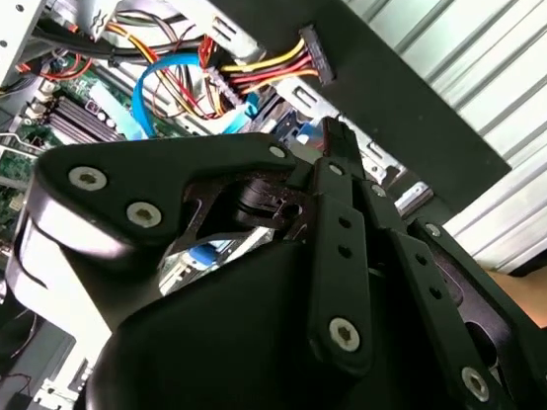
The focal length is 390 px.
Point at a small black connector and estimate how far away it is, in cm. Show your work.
Pixel: (308, 34)
Opposite edges: (305, 27), (329, 83)
Apparent size = √((329 - 305)² + (83 - 27)²) = 61 px
Real size ≈ 2.4 cm
Depth = focal length × real size / apparent size = 390 × 2.4 / 61 = 15.3 cm
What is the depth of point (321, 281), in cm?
7.3
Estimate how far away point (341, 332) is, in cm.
6.5
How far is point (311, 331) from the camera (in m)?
0.062
